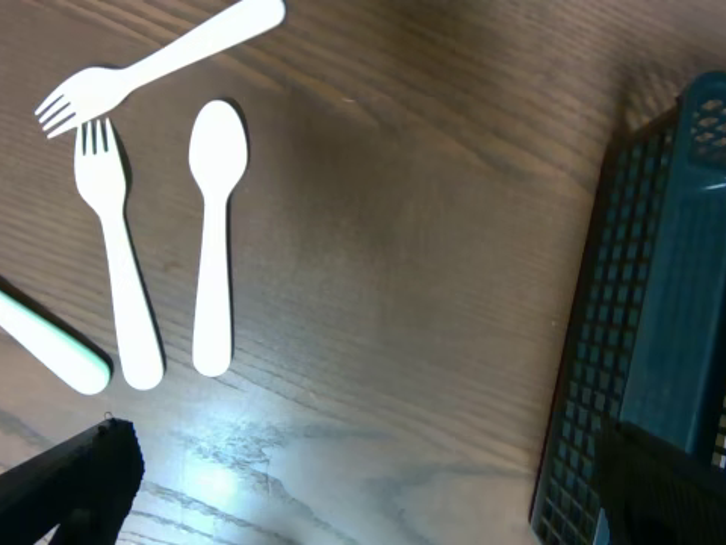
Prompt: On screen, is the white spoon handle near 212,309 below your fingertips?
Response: No.

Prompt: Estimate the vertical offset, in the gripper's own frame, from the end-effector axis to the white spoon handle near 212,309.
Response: Shift 78 mm down.

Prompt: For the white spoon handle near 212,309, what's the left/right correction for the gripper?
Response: Just about 90 mm left.

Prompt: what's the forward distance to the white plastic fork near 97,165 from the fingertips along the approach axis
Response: 214 mm forward.

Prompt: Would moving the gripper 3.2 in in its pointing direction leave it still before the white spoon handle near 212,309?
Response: yes

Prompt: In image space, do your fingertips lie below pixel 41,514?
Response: No.

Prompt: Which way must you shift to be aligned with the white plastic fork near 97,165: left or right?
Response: From what I can see, left.

